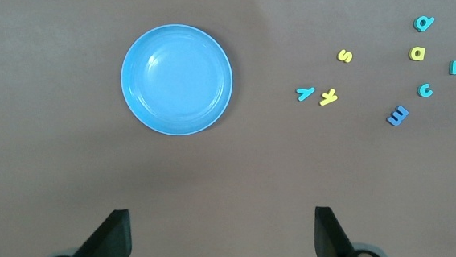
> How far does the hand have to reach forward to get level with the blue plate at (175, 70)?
41.2 cm
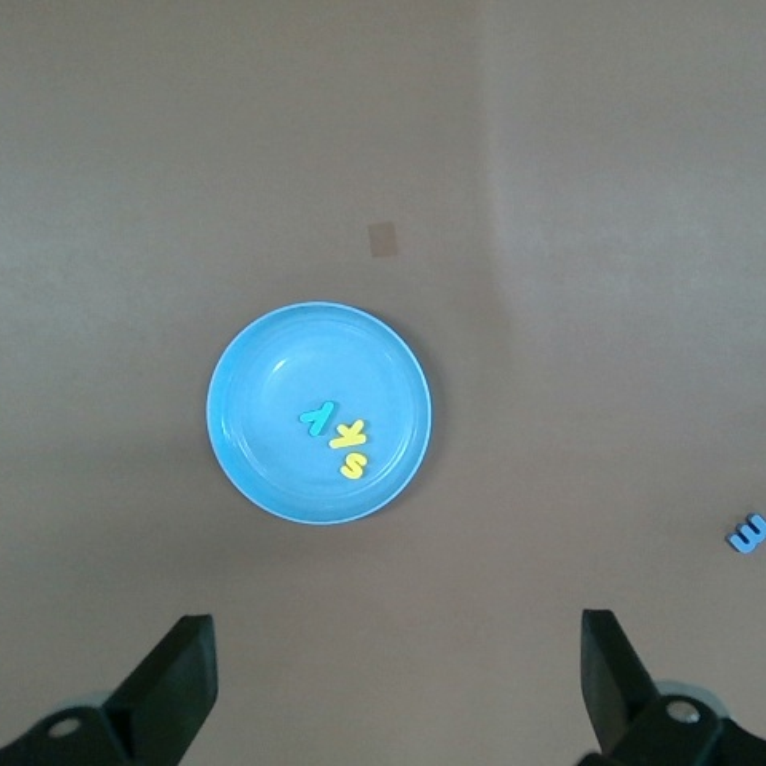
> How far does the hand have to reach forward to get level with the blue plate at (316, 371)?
40.0 cm
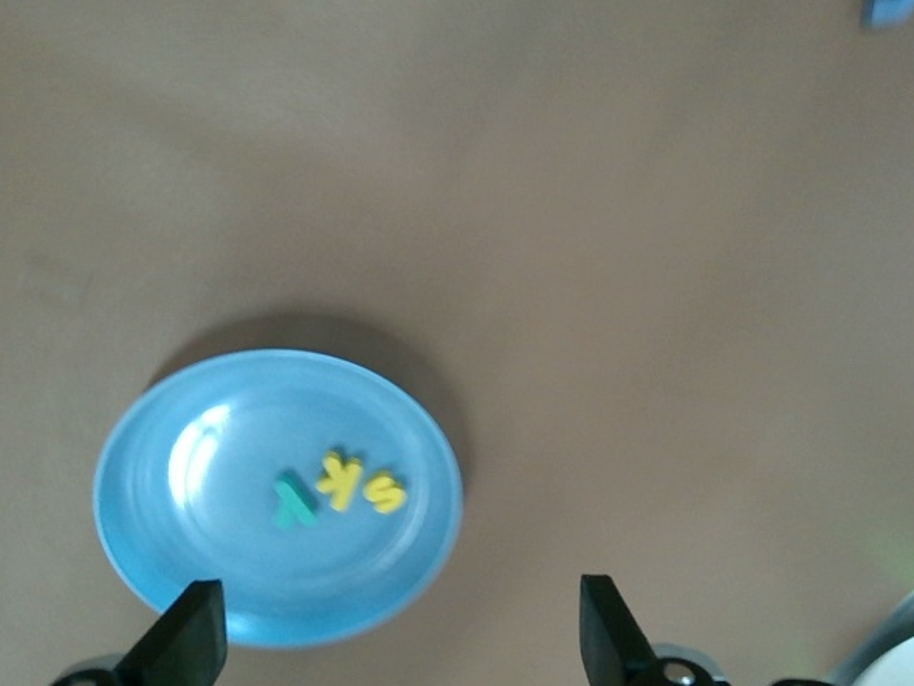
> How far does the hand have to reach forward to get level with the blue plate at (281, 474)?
17.9 cm
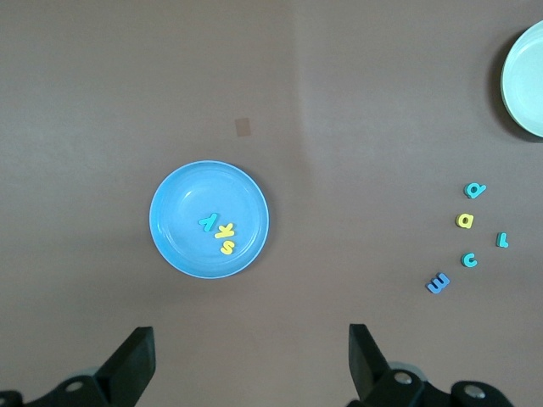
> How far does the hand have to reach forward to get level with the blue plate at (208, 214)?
40.1 cm
